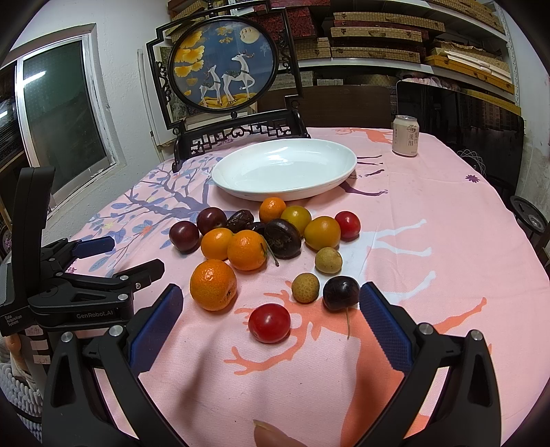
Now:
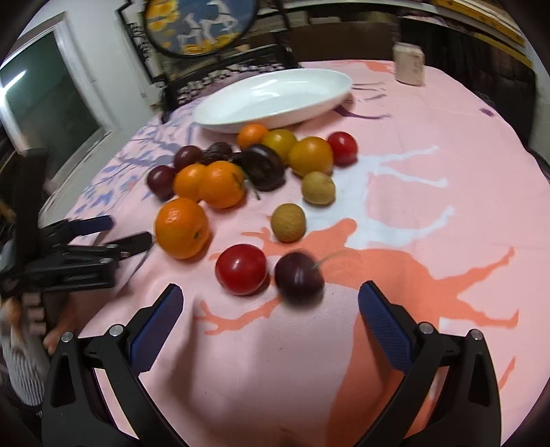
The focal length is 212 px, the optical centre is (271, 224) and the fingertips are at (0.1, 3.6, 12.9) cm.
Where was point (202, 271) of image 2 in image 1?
[230, 322]
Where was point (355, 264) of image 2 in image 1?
[357, 319]
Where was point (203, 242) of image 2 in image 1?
[231, 298]
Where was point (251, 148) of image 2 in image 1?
[274, 222]
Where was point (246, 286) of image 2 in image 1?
[275, 336]
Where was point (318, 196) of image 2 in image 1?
[329, 267]
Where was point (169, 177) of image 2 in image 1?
[192, 234]
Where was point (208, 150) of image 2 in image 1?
[233, 216]
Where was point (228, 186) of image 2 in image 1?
[255, 254]
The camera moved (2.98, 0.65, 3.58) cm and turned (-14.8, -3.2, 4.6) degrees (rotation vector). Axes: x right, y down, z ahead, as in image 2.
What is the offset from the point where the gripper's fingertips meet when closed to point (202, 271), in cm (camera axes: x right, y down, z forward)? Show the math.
Same point in image 1: (230, 322)
Lens distortion: small
Corrected for the turn = (230, 322) rotated by (14.8, 3.2, -4.6) degrees = (250, 263)
Parallax in x = 250 - 202 = 48 px
Pixels from centre = 250 - 271 = -21 px
Depth = (focal length * move right - pixels from centre * move ahead) / parallax = (212 * 2.98 - (-21) * 3.58) / 48 = (631.76 - (-75.18)) / 48 = 706.94 / 48 = 14.7 cm
Right of the camera: about -5.1 cm
Down from the camera: about 3.4 cm
Offset = (right, down, depth) - fingertips = (-5.1, 3.4, 14.7) - (0.1, 3.6, 12.9) = (-5.2, -0.2, 1.8) cm
If I closed now, would that point be between the fingertips? no
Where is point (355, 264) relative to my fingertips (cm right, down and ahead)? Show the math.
Same point in image 1: (357, 319)
Lens distortion: too large to triangulate
Depth: about 12.2 cm
Right of the camera: about 5.1 cm
Down from the camera: about 2.5 cm
Offset = (right, down, depth) - fingertips = (5.1, 2.5, 12.2) - (0.1, 3.6, 12.9) = (5.0, -1.1, -0.7) cm
If I closed now, would that point be between the fingertips? no
